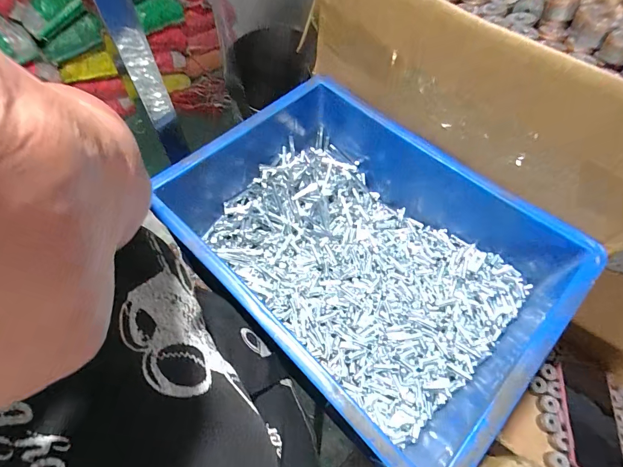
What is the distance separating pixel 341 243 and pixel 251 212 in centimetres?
13.1

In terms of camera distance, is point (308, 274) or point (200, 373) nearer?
point (200, 373)

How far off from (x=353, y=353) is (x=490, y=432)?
0.563ft

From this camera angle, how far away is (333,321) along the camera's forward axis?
425 mm

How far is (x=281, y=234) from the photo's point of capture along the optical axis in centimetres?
47.5

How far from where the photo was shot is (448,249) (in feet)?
1.463

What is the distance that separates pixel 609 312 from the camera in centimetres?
60.1

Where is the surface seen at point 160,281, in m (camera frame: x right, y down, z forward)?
(-0.084, 0.027, 0.187)

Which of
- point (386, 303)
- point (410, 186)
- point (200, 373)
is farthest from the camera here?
point (410, 186)

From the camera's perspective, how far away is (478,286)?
1.330 ft

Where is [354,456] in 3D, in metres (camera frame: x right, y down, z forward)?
(0.068, 0.353, 0.519)

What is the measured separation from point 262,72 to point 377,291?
496 mm

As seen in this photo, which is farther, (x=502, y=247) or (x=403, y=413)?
(x=502, y=247)

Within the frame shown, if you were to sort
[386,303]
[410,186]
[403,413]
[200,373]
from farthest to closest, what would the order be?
[410,186] → [386,303] → [403,413] → [200,373]

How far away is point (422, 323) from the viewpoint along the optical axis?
0.393m

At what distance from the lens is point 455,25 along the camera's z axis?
0.320 m

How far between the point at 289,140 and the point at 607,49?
1.212 ft

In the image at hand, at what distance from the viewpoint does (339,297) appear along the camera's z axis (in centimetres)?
43.5

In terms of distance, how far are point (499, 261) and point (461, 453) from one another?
24.3 cm

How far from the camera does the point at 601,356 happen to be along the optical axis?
0.605 metres

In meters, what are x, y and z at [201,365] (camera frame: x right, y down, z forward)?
(-0.057, 0.068, 0.171)

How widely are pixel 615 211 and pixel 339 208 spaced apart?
0.962 ft

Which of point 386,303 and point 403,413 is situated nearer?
point 403,413
